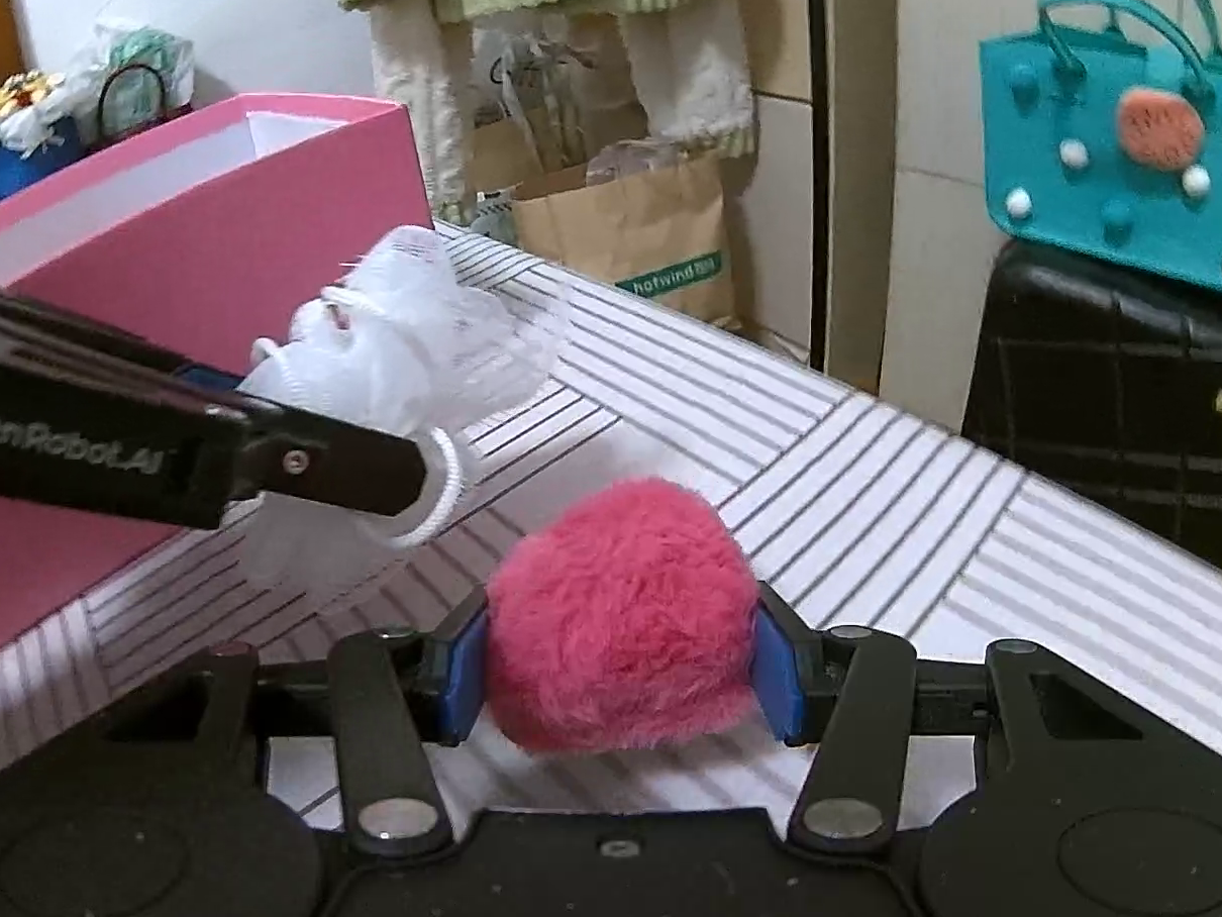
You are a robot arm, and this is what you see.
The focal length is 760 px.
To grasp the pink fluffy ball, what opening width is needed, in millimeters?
45
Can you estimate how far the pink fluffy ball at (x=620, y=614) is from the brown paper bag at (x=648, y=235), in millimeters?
1013
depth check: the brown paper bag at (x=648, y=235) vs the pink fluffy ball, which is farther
brown paper bag
